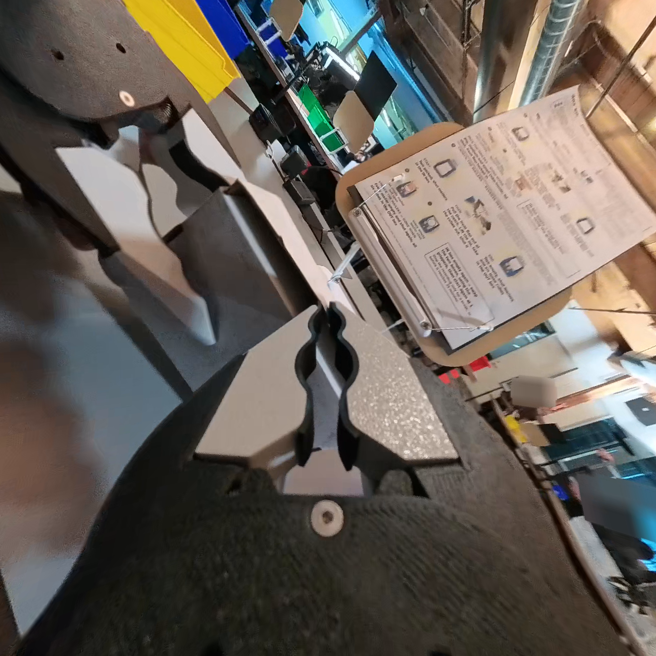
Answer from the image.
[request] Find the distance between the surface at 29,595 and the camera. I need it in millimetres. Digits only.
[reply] 109
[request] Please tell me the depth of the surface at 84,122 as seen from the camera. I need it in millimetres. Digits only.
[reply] 116
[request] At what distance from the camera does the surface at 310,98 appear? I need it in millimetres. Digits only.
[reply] 2251
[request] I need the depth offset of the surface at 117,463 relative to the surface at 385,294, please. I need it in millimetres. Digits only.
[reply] -2337
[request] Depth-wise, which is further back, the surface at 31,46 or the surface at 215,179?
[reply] surface at 215,179
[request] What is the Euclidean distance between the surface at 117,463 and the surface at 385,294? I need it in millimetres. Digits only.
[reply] 2452
